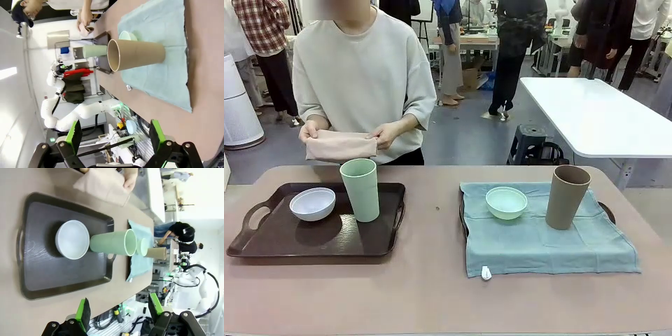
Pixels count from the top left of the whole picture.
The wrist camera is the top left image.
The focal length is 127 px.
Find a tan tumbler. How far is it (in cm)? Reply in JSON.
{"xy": [136, 53], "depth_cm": 30.9}
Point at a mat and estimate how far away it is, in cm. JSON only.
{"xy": [164, 80], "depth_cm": 37.5}
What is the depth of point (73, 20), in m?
3.804
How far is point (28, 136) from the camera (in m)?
2.657
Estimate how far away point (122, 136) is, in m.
1.101
